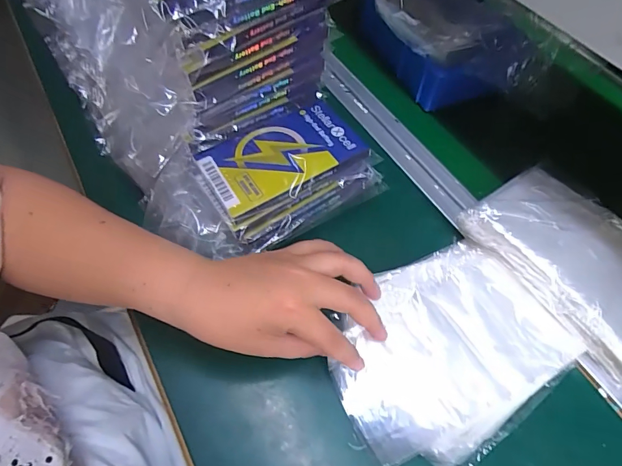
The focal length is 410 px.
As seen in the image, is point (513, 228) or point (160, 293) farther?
point (513, 228)

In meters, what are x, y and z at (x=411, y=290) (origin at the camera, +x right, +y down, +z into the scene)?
(0.084, 0.048, 0.337)

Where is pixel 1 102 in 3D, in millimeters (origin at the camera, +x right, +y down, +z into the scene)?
(-473, -200, 621)

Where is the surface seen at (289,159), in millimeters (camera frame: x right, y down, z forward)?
(-18, -62, 340)

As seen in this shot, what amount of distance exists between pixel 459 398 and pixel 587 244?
0.565 feet

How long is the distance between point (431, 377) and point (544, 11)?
0.267 metres

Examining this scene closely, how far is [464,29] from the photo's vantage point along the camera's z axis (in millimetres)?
410

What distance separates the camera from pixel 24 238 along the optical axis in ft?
0.967

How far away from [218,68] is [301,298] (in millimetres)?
181

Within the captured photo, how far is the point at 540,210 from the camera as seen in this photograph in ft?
1.186

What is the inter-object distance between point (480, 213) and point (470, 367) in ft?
0.429

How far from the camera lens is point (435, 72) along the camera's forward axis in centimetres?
44.1

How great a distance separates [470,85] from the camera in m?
0.441

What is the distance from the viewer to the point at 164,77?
0.937 ft

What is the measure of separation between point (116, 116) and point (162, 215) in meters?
0.093

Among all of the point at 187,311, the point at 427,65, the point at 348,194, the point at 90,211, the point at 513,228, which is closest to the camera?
the point at 187,311

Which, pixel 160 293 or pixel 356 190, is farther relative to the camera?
pixel 356 190

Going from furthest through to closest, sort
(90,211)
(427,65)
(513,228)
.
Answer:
(427,65), (513,228), (90,211)

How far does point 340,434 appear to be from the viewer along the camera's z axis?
0.302 metres

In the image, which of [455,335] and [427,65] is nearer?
[455,335]

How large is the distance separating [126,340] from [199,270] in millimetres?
209

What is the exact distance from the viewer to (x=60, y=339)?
392 millimetres

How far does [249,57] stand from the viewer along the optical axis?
1.039 feet
